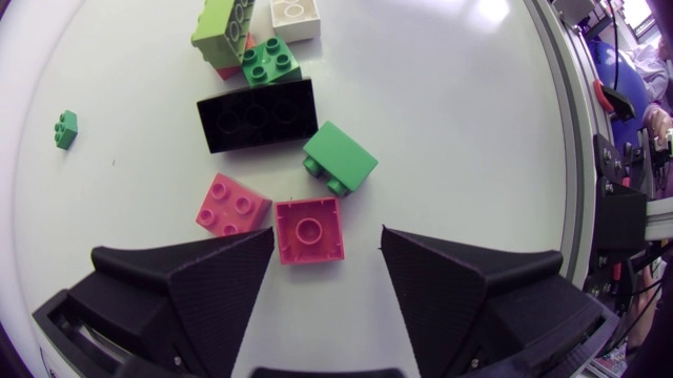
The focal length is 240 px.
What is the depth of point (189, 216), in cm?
13.6
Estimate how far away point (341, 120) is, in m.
0.145
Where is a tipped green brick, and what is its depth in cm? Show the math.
Position in the image: (339, 158)
Edge pixels: (310, 139), (361, 182)
Span in pixels = √((361 - 310)² + (182 - 139)²) = 67 px
Actual span ≈ 3.1 cm
Depth = focal length × actual span / span in pixels = 240 × 3.1 / 67 = 11.1 cm
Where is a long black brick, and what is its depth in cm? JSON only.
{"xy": [258, 113], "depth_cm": 12.0}
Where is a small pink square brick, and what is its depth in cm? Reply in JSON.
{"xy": [308, 228], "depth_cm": 11.6}
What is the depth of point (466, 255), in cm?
6.2
